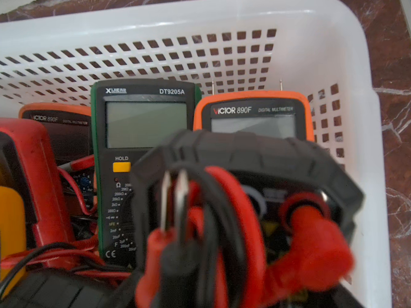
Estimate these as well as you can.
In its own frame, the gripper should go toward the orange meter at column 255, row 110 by 16 mm right and 49 mm up.
